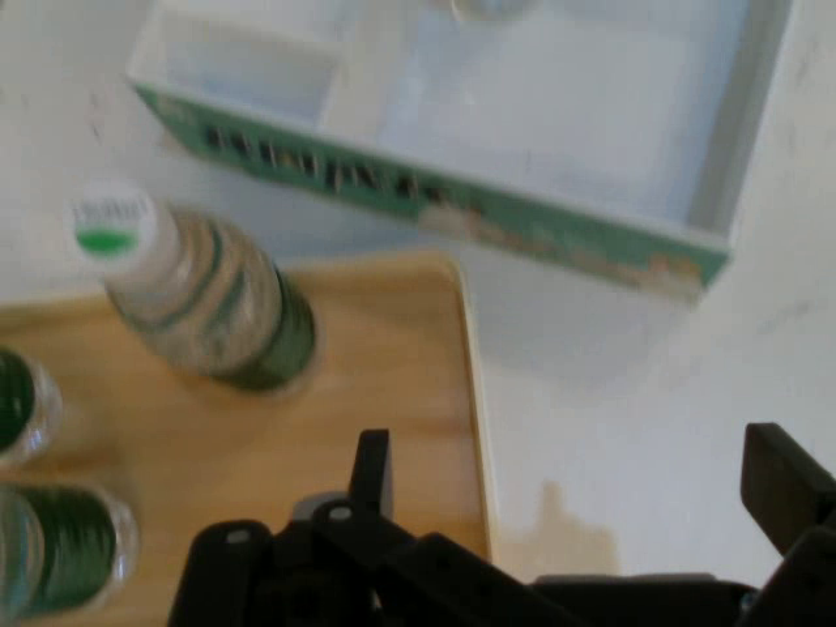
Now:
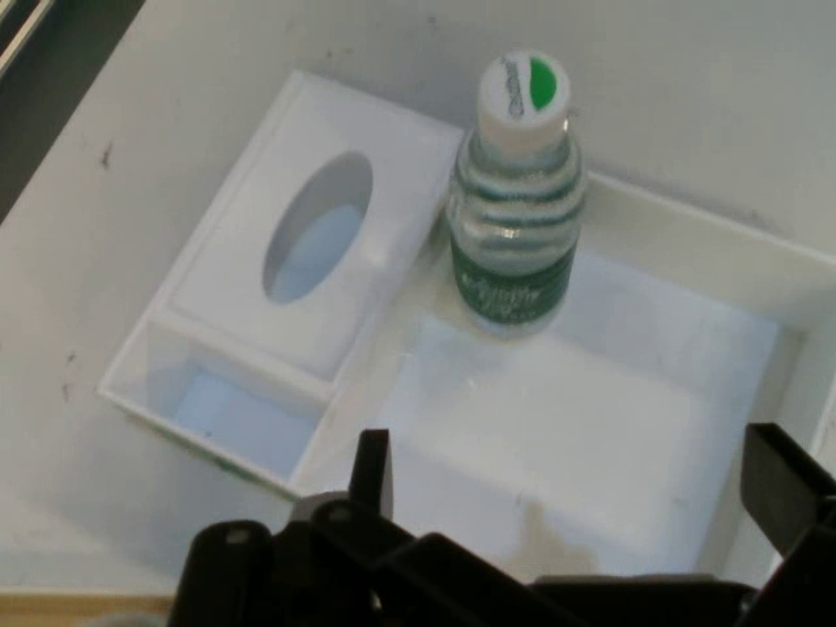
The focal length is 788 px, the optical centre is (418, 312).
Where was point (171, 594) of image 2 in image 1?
[223, 282]
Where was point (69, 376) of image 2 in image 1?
[94, 116]
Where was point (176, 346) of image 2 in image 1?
[190, 43]
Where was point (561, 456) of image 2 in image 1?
[561, 113]
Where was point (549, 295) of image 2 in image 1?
out of view
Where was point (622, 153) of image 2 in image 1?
out of view
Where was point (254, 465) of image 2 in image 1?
[280, 118]
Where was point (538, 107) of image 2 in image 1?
out of view
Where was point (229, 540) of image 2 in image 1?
on the gripper
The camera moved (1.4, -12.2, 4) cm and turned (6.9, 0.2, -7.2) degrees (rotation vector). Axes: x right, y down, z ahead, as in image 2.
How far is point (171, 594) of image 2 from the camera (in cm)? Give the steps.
Same point in image 1: (223, 282)
Lens distortion: small
Without the rotation = (223, 282) rotated by (-6.9, -0.2, 7.2) degrees = (219, 352)
Shift in y = 352 - 594 = -242 px
Pixels from centre = 352 - 312 = 40 px
Depth = (focal length × move down - pixels from centre × move ahead) / shift = (788 × (-12.2) - 40 × 4) / (-242) = (-9613.6 - 160) / (-242) = -9773.6 / (-242) = 40.4 cm
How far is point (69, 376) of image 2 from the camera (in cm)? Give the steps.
Same point in image 1: (94, 116)
Lens distortion: small
Without the rotation = (94, 116) rotated by (-6.9, -0.2, 7.2) degrees = (120, 176)
Shift in y = 176 - 376 = -200 px
Pixels from centre = 176 - 312 = -136 px
Depth = (focal length × move down - pixels from centre × move ahead) / shift = (788 × (-12.2) - (-136) × 4) / (-200) = (-9613.6 - (-544)) / (-200) = -9069.6 / (-200) = 45.3 cm
